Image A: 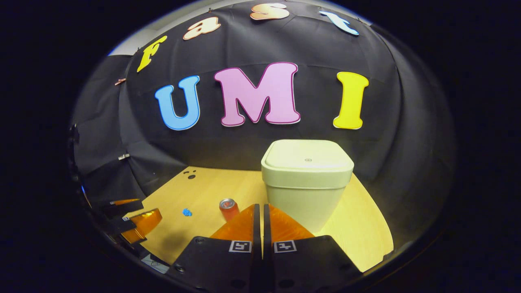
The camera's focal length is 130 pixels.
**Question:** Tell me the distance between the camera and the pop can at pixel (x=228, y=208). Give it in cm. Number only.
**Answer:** 35.9

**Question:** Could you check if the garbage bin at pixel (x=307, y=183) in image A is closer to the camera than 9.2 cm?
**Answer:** no

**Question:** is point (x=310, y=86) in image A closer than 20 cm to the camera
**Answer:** no

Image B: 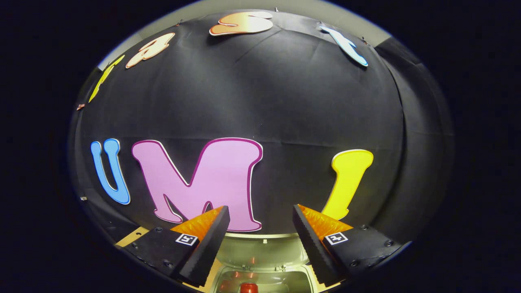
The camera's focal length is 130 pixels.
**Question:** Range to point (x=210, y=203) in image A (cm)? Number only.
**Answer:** 51.3

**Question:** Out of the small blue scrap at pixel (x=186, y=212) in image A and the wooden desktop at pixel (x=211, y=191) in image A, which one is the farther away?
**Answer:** wooden desktop

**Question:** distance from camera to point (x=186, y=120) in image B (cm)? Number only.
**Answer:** 23.3

